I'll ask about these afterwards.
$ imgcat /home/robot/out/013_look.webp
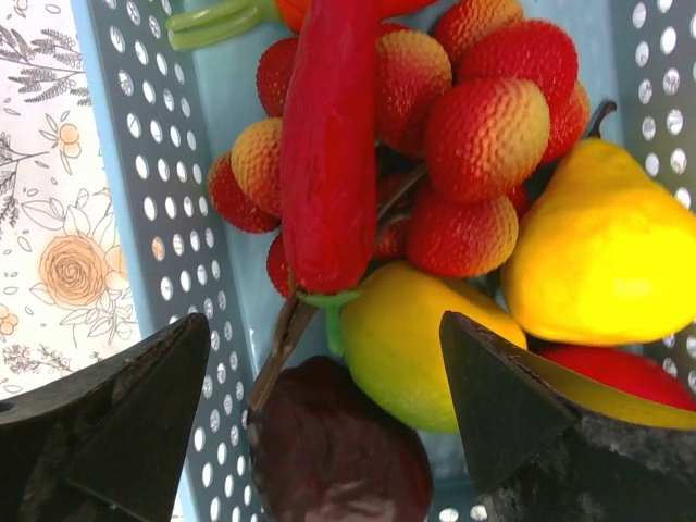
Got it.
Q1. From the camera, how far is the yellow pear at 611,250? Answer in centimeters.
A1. 15.4

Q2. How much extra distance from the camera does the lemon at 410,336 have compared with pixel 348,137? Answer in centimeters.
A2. 2.8

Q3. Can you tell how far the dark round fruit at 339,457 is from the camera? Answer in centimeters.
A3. 17.7

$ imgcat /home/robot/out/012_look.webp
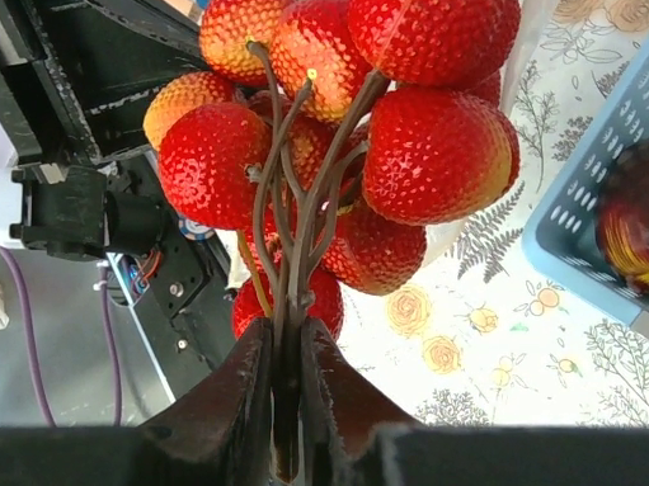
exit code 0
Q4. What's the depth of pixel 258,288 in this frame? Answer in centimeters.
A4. 15.6

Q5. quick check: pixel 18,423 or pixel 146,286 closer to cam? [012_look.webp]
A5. pixel 146,286

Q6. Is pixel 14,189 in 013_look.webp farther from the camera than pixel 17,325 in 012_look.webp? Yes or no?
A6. No

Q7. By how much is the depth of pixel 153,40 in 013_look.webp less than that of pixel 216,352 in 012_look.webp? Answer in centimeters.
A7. 32.6

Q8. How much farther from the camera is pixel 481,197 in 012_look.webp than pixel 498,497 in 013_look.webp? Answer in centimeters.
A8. 5.3

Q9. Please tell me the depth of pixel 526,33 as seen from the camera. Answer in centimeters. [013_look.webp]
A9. 15.4

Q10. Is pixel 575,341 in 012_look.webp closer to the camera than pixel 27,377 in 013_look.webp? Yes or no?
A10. No

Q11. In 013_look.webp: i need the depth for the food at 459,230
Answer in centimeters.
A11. 16.3

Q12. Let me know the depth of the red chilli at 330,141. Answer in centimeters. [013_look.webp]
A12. 13.6

